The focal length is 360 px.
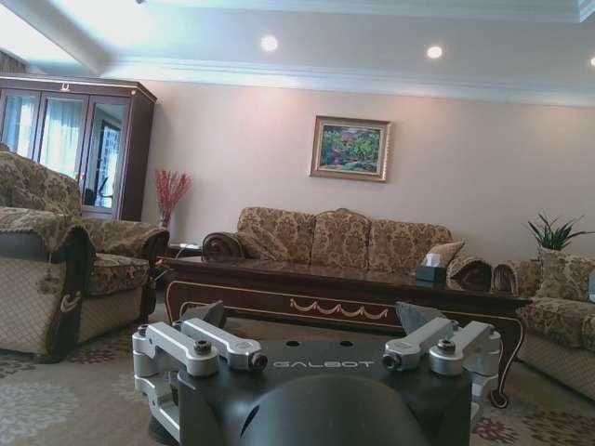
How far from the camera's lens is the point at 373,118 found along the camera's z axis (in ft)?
12.35

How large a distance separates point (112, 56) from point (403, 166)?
3.38 m

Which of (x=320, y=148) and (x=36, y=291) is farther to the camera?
(x=320, y=148)

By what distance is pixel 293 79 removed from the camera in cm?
384.7

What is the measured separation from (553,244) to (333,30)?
271.5 cm

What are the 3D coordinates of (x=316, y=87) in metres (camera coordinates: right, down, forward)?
(0.249, -1.451, 3.828)

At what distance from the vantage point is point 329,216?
350.3 cm

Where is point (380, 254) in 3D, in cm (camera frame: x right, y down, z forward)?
(80.5, 26.4, 334.1)

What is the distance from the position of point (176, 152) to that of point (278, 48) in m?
1.51

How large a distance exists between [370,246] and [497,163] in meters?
1.59

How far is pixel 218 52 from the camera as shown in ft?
12.14

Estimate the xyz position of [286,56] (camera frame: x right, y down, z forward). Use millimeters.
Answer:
(-60, -1695, 3630)

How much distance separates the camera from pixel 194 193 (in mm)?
3878

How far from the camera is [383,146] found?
372.3 cm

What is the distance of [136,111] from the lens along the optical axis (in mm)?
3597

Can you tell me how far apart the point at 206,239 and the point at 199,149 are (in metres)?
1.45

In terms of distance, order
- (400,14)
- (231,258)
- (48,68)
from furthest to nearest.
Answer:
(48,68)
(400,14)
(231,258)

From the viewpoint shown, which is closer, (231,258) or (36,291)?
(36,291)

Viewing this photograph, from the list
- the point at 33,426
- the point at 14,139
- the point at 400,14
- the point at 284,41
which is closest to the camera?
the point at 33,426

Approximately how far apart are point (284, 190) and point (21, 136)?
2.70 m

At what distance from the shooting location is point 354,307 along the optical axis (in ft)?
5.48

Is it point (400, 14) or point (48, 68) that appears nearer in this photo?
point (400, 14)

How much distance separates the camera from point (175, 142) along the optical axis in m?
3.92
